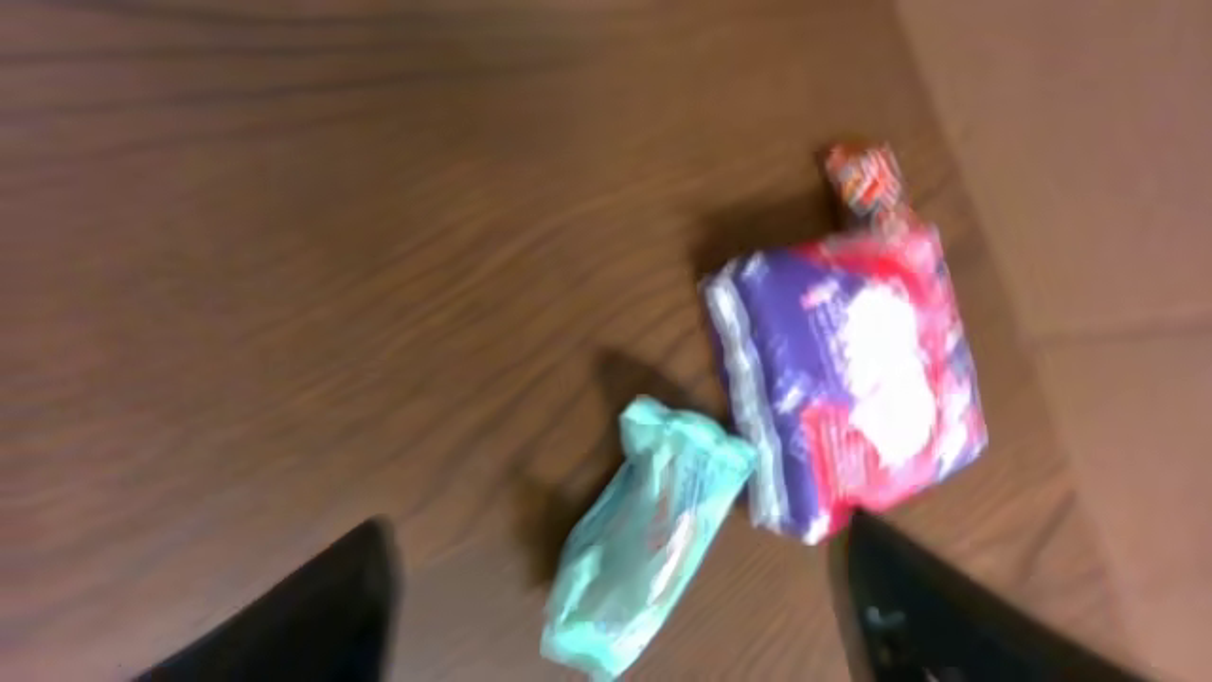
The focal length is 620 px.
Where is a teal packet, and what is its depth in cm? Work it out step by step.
Location: (637, 542)
Edges: (583, 517), (695, 569)
Apparent size = √((695 - 583)² + (569 - 517)²) = 123 px
Actual size ≈ 5.5 cm
Depth = focal length · actual size / apparent size = 620 · 5.5 / 123 = 27.7 cm
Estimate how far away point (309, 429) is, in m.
0.244
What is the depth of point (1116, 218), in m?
0.409
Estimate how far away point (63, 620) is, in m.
0.207
